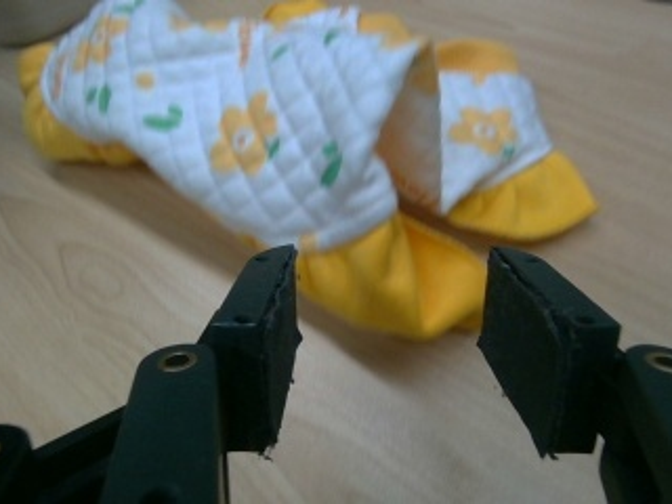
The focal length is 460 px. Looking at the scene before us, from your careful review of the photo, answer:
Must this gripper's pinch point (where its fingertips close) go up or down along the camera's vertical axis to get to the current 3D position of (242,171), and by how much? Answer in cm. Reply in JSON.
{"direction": "up", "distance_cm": 3.5}

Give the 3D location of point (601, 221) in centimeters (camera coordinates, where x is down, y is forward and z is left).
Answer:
(-1.3, 18.9, -11.3)

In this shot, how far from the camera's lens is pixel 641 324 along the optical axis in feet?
0.524

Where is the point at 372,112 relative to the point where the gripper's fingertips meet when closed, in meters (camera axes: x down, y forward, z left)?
(-0.050, 0.028, 0.001)

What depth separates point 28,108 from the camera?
0.225 metres

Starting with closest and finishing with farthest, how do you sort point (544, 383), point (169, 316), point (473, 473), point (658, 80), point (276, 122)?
point (544, 383), point (473, 473), point (276, 122), point (169, 316), point (658, 80)

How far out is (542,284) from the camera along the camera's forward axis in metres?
0.081

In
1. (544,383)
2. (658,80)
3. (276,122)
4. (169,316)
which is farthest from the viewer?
(658,80)

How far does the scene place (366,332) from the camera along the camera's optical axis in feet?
0.554

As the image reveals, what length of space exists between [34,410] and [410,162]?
6.28 inches

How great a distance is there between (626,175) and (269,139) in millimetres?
163

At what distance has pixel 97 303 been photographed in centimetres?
18.8

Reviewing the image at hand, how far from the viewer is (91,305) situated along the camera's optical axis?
0.188 metres

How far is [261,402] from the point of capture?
0.073 metres

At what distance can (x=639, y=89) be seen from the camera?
9.49 inches

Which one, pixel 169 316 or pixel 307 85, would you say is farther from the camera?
pixel 169 316

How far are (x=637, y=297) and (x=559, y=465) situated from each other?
0.073m

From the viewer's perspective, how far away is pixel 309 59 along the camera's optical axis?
15.6cm

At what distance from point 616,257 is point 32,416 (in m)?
0.225

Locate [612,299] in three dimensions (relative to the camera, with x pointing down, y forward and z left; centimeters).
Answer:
(1.8, 16.7, -10.4)

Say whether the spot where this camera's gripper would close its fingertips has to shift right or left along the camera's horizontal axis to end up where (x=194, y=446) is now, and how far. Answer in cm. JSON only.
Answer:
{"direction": "left", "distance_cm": 2.9}

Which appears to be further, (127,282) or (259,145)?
(127,282)

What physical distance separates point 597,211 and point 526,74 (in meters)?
0.107

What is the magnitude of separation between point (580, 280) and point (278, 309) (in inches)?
5.55

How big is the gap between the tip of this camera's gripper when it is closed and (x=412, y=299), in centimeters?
3.7

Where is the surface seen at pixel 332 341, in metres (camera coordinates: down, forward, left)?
(0.033, 0.168, 0.001)
